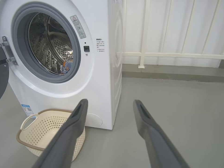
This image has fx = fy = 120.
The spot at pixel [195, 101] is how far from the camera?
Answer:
Approximately 82.6 cm
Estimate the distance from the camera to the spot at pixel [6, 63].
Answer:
Approximately 48.7 cm
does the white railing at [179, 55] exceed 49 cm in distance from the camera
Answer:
Yes
